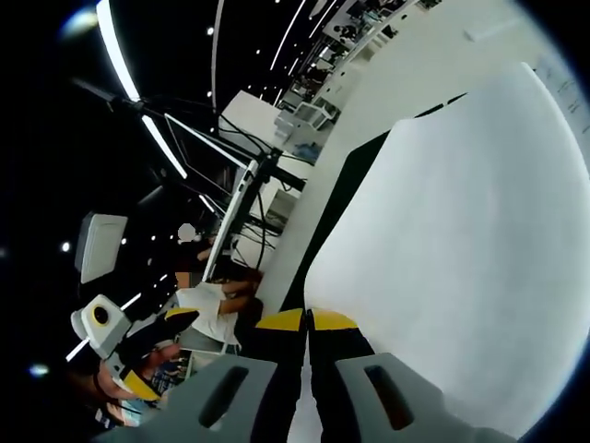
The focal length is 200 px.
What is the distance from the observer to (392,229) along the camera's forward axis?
0.136 m

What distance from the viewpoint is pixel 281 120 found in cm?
329.7

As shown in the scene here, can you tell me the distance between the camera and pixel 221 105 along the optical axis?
372.0cm

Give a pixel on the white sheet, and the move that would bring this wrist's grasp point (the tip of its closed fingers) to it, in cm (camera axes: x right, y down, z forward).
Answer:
[442, 259], offset (7.1, -4.3, -4.1)

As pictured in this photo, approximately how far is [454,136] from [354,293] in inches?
5.72

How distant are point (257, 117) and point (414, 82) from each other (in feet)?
14.583

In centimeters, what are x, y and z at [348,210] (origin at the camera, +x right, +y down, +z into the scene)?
(4.9, -1.6, 20.4)

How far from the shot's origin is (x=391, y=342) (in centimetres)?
8.9

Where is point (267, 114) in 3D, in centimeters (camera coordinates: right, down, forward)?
(-80.9, -252.5, 389.6)

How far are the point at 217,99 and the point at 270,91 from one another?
5.205ft

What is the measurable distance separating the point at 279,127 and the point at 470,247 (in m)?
4.041

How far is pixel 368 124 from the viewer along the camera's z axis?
0.283 m

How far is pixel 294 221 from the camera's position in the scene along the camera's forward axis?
0.397 metres

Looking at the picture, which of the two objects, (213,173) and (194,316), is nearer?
(194,316)

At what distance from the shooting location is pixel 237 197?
1.177 feet

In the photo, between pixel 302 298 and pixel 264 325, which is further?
pixel 302 298

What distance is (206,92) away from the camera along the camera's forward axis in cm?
280.8

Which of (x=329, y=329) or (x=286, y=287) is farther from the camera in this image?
(x=286, y=287)
